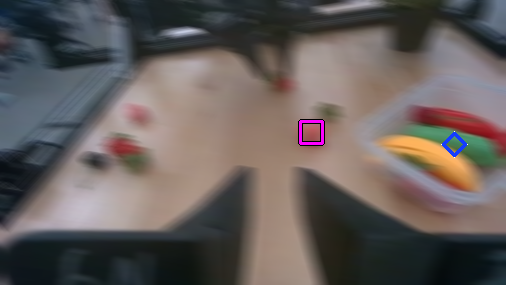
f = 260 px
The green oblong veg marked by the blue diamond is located 10.2 in from the end effector's fingertips.
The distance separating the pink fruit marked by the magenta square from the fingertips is 9.2 in.
